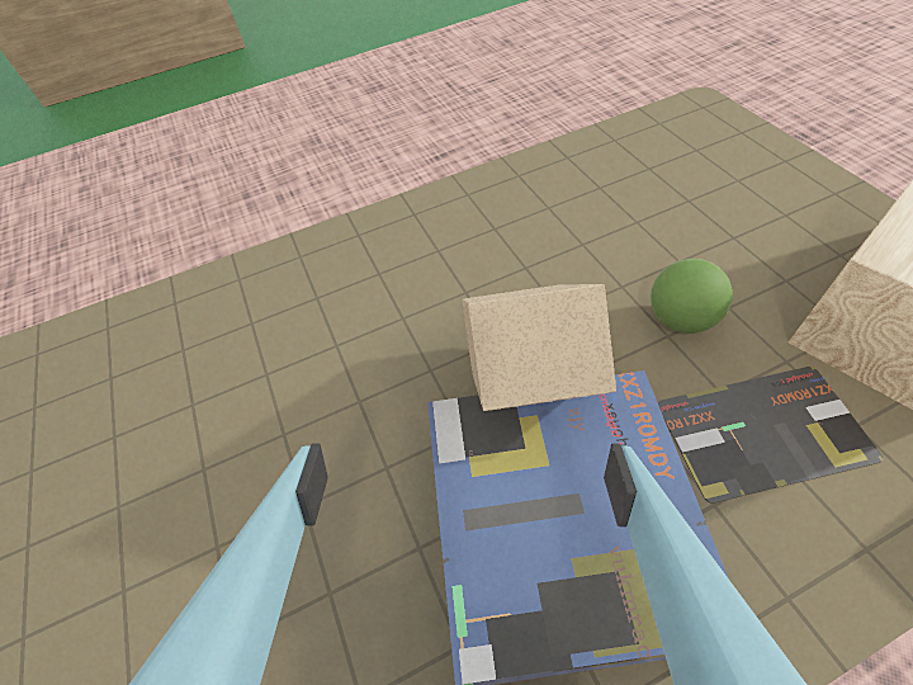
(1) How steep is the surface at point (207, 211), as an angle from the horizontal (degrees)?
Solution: 0 deg
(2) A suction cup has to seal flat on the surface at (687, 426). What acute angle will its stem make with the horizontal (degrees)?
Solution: 90 deg
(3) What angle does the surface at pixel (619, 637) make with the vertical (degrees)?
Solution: 90 deg
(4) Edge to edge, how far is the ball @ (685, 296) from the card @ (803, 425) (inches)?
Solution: 1.2 in
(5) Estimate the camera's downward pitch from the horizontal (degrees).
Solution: 54 deg
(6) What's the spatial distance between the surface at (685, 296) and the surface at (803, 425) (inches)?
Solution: 3.3 in
